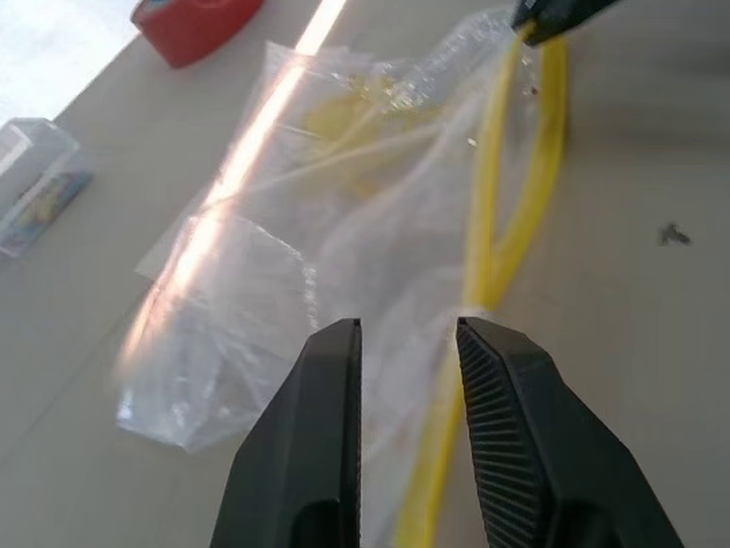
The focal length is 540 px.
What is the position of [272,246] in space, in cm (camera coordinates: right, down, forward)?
(-4.2, -1.2, 24.6)

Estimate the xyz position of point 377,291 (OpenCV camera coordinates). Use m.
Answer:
(0.005, 0.006, 0.191)

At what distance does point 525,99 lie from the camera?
8.43 inches

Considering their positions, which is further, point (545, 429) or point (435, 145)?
point (435, 145)

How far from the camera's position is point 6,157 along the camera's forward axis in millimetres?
433

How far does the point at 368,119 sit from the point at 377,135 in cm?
1.9

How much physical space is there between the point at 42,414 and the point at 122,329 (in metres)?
0.06

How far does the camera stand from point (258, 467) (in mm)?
62

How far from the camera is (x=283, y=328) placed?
0.21m

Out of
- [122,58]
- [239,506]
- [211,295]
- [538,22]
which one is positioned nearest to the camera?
[239,506]

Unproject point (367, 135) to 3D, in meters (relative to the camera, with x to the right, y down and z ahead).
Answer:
(0.001, -0.067, 0.263)

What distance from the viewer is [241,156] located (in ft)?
1.06

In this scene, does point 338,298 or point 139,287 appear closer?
point 338,298

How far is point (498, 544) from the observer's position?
7.4cm

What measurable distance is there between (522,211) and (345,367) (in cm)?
12.5

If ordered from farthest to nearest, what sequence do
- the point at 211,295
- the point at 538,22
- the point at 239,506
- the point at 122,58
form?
the point at 122,58
the point at 211,295
the point at 538,22
the point at 239,506

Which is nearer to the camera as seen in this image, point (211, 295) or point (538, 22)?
point (538, 22)

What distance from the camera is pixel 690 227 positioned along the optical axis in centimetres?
15.2

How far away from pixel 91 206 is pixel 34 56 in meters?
0.51

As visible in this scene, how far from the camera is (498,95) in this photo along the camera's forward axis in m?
0.21

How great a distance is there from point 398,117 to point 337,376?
207mm

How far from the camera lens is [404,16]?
32.8cm

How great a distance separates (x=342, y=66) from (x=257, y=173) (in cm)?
9.0
